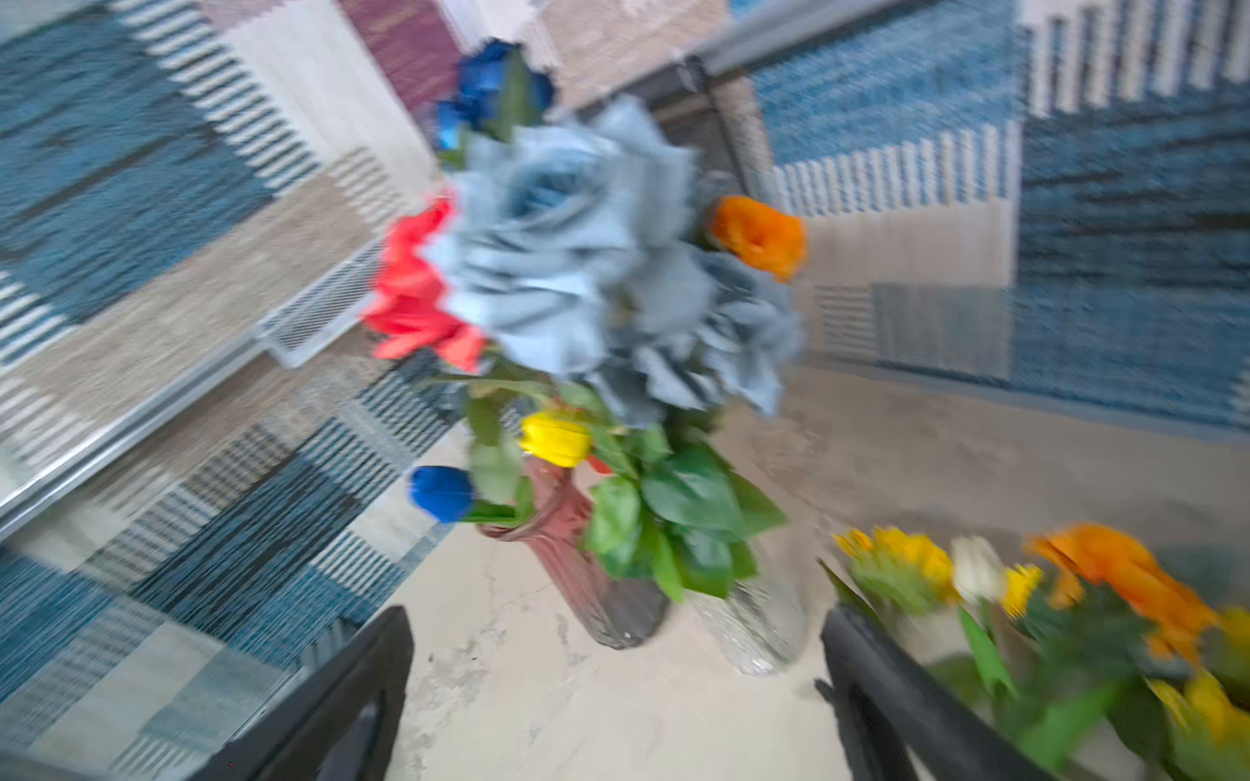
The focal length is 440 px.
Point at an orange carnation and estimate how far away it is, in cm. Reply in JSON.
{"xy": [762, 234], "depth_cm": 25.3}
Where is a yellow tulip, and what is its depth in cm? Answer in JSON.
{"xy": [557, 440], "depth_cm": 27.6}
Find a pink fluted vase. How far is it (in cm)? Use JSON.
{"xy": [618, 608], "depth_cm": 43.3}
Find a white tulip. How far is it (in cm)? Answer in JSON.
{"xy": [978, 565], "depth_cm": 32.4}
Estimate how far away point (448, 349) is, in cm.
17.8
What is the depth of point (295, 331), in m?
0.581
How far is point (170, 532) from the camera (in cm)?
59.5
